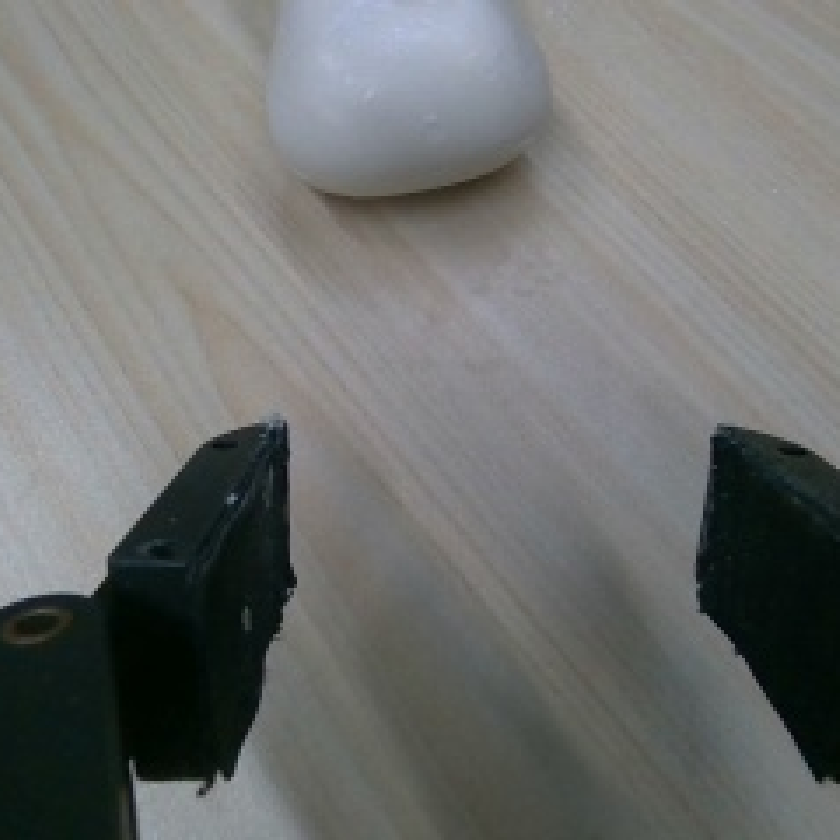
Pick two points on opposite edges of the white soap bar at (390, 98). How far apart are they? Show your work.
True span ≈ 4.9 cm
Endpoints: (271, 98), (547, 98)
Apparent span = 547 − 271 = 276 px
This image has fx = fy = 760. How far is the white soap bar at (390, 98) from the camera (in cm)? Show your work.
Distance from the camera = focal length × true span / apparent span = 760 × 4.9 / 276 = 13.5 cm
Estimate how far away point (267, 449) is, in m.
0.089
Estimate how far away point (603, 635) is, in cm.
12.7
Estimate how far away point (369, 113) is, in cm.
12.9
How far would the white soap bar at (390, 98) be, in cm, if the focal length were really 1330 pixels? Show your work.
Distance from the camera = focal length × true span / apparent span = 1330 × 4.9 / 276 = 23.6 cm
